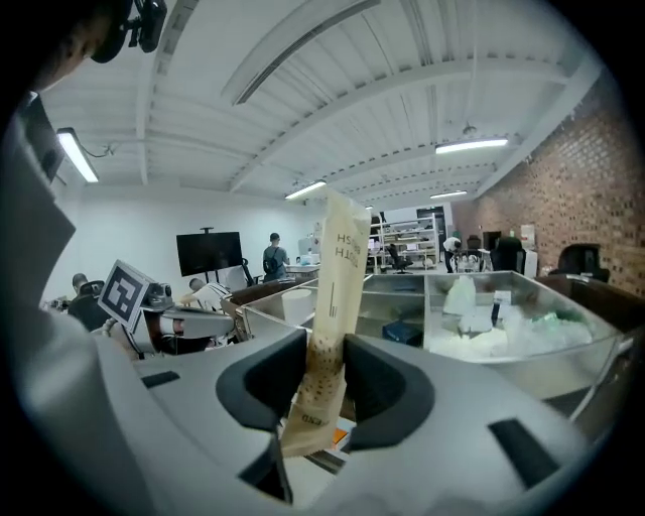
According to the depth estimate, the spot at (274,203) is 3.78 m from the camera.
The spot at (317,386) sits 0.09 m from the camera.
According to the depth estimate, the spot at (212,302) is 1.78 m from the camera.
